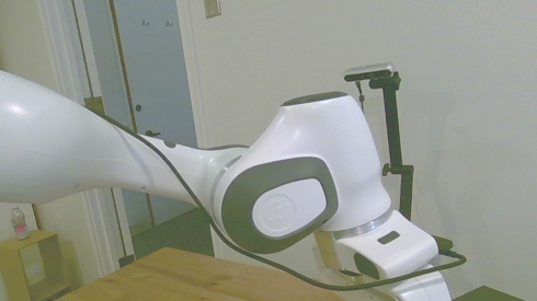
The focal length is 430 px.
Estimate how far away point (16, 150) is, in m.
0.322
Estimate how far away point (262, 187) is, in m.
0.371
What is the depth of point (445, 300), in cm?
38.8
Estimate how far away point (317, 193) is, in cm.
38.4
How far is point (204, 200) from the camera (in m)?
0.471
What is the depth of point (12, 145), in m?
0.320
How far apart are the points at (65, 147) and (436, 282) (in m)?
0.344
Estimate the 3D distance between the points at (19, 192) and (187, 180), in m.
0.187
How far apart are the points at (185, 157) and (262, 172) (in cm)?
13.0
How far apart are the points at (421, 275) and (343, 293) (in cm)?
14.1
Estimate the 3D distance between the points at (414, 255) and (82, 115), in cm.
31.8
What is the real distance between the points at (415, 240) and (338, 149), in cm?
11.1
